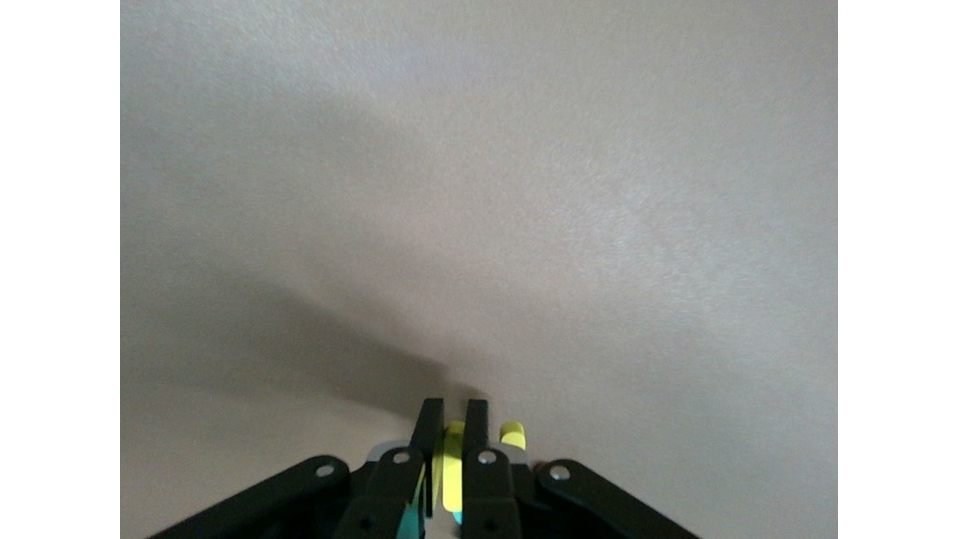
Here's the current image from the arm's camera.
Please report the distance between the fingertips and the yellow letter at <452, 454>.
1.5 centimetres
